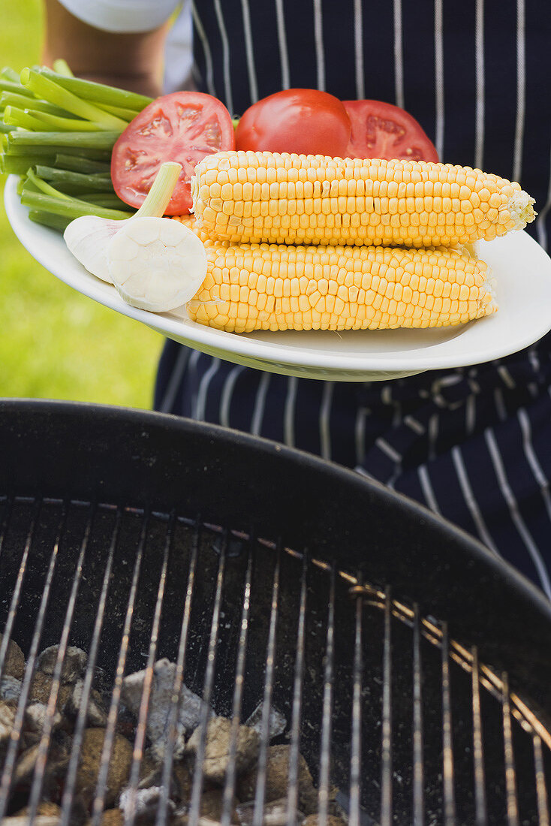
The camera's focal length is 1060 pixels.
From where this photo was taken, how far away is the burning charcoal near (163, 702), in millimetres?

roughly 574 millimetres

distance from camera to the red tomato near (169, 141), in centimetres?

roughly 64.3 centimetres

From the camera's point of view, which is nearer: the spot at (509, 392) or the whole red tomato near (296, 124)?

the whole red tomato near (296, 124)

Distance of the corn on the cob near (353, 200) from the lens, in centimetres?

roughly 58.2 centimetres

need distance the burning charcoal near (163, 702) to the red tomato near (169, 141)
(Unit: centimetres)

roughly 32.8 centimetres

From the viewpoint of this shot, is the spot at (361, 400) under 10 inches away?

nope

